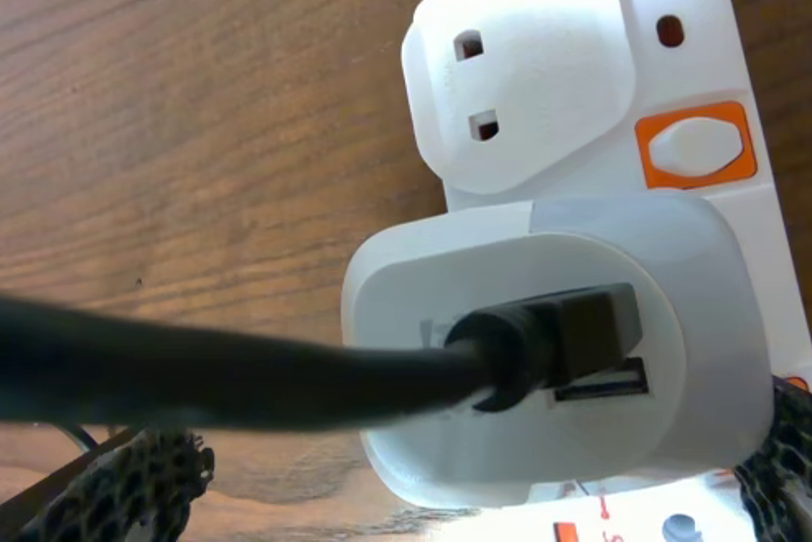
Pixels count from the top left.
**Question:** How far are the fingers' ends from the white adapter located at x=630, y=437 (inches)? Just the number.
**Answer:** 1.3

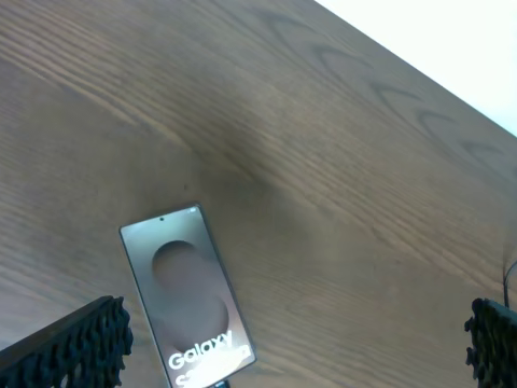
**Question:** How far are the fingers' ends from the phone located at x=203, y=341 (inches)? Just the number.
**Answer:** 10.0

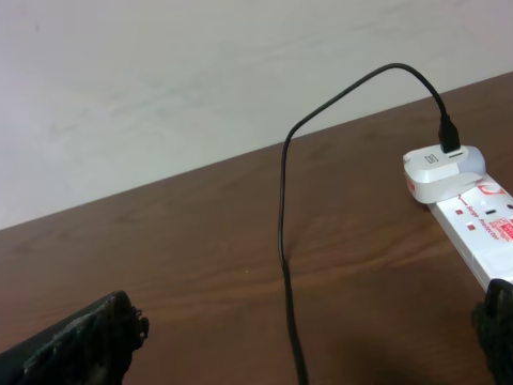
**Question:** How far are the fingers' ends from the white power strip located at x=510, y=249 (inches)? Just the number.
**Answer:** 8.9

